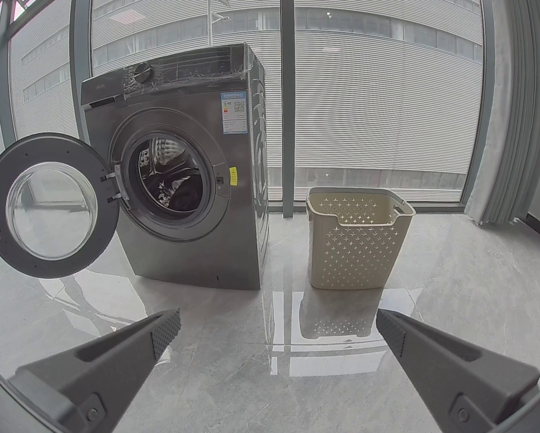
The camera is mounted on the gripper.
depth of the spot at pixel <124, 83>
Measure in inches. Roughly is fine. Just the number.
19
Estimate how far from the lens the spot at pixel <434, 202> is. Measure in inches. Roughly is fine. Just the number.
55
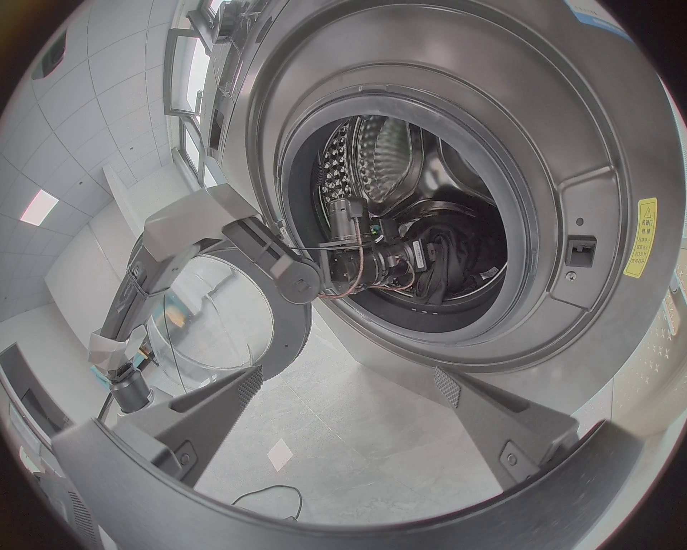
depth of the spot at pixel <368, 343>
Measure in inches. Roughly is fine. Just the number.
17
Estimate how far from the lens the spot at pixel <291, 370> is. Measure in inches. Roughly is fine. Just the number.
30
